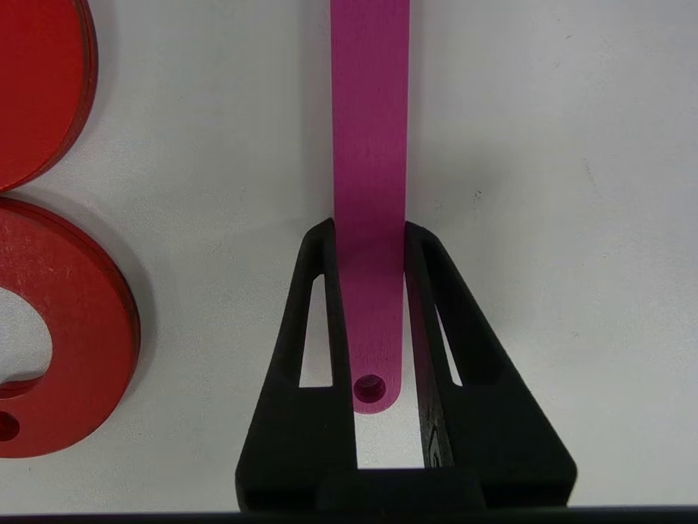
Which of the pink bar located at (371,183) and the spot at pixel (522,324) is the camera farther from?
the spot at pixel (522,324)
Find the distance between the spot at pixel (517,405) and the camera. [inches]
3.0 in
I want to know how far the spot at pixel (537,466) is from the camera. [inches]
2.7 in
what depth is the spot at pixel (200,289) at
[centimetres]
12.6 cm
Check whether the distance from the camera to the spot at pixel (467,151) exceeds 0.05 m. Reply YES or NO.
YES
